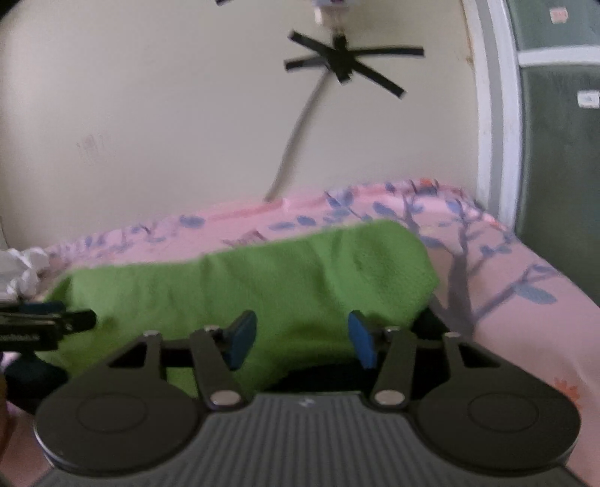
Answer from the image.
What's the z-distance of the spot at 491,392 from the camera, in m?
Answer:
0.049 m
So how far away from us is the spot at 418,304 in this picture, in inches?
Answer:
5.6 in
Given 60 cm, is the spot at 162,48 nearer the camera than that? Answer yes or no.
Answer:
yes
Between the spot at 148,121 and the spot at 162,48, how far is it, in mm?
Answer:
140 mm
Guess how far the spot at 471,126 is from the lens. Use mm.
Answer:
403 mm
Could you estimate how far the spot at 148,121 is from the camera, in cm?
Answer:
39.9 cm
